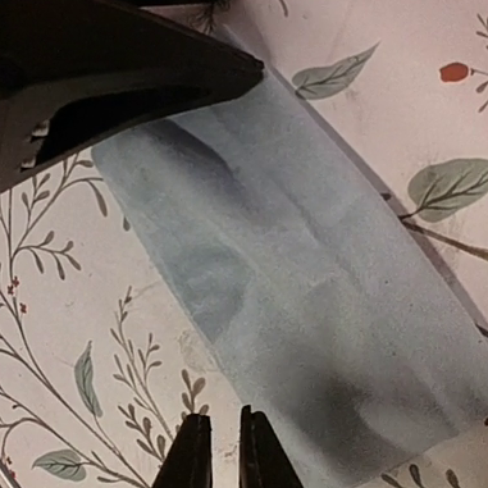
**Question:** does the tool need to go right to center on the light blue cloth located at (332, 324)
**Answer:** yes

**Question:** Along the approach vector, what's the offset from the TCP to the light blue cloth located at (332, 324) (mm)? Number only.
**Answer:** 23

